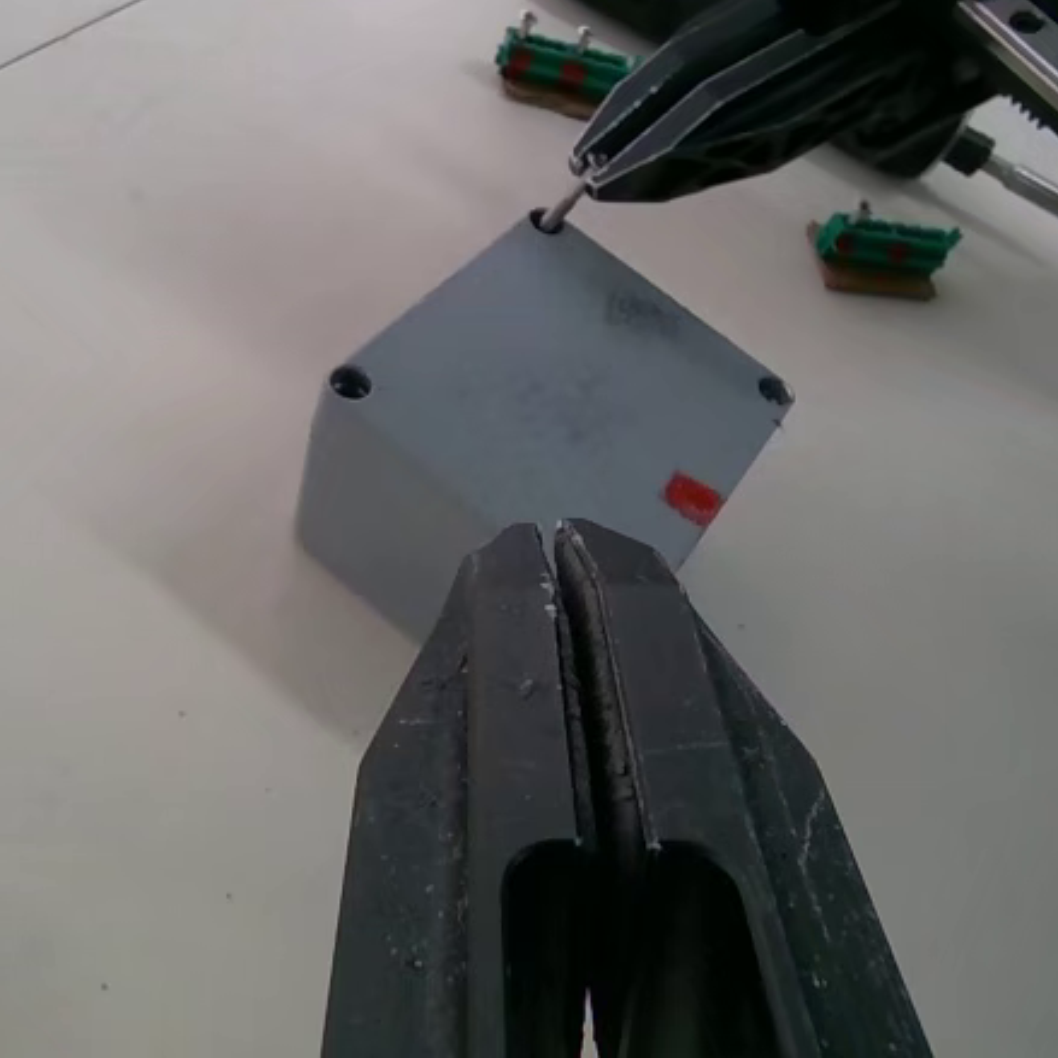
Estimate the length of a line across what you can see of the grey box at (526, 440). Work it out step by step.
True span ≈ 9.3 cm
Opposite edges: (392, 621), (646, 281)
Span in the image = √((646 - 392)² + (621 - 281)²) = 424 px
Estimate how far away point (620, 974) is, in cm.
6.2
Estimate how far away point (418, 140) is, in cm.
30.4
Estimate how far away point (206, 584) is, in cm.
20.5
